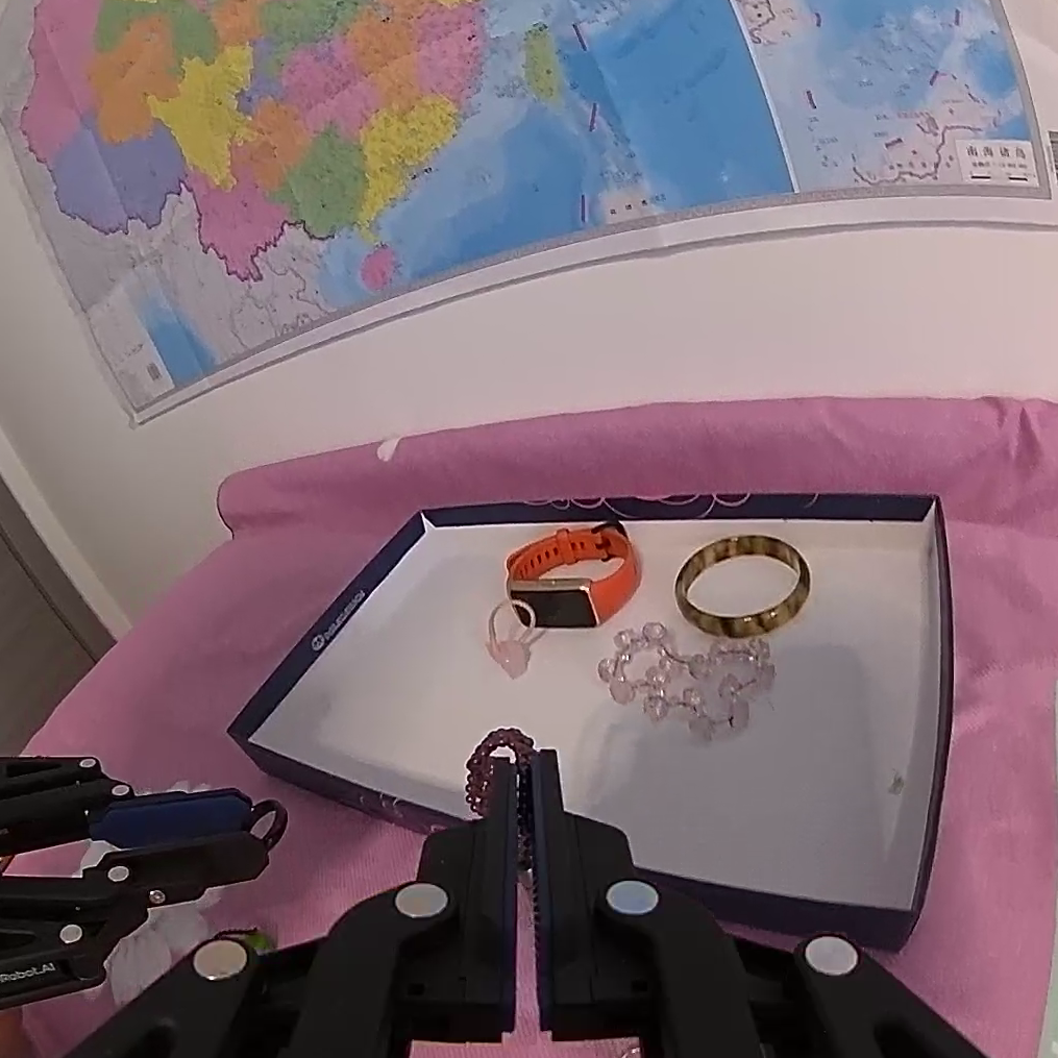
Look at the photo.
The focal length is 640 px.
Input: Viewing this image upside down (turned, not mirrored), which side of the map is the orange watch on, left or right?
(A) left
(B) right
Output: A
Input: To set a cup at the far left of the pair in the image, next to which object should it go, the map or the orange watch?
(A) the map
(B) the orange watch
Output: A
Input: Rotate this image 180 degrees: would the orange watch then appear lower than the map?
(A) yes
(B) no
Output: B
